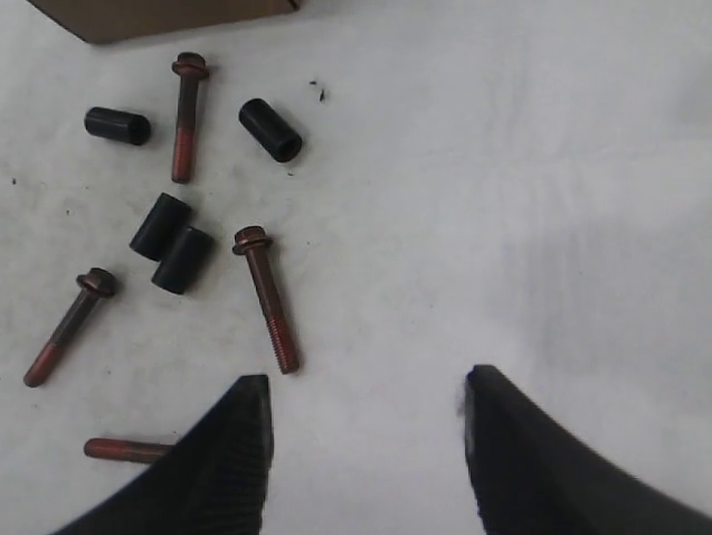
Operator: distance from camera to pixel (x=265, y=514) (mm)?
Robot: 265 mm
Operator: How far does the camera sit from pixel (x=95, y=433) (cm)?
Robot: 30.3 cm
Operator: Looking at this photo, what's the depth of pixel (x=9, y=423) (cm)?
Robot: 32.4 cm
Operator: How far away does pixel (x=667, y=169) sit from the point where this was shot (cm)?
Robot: 23.0 cm
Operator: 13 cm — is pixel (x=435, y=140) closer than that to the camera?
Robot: No
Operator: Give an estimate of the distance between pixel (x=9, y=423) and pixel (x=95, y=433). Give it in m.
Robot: 0.063 m
